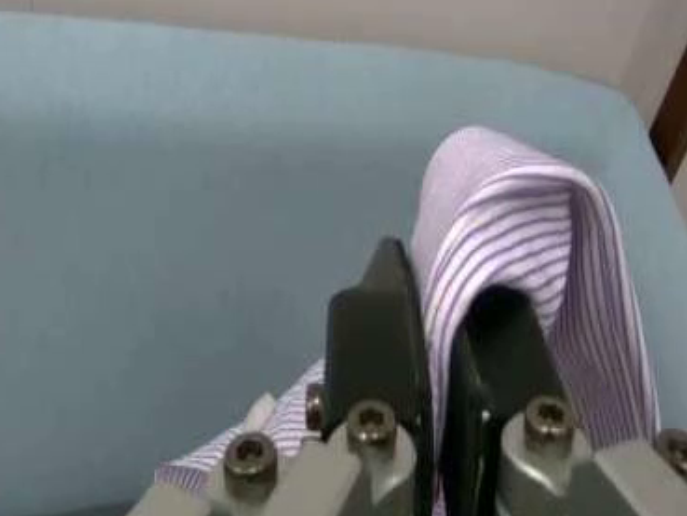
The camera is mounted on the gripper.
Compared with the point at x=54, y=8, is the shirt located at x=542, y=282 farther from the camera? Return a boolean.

false

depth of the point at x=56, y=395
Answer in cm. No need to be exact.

59 centimeters

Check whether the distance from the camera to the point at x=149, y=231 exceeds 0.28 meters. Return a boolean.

true

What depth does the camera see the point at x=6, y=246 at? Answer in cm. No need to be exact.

52 centimeters

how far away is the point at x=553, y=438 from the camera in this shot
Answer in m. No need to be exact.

0.09 meters

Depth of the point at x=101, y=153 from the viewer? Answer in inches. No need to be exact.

20 inches

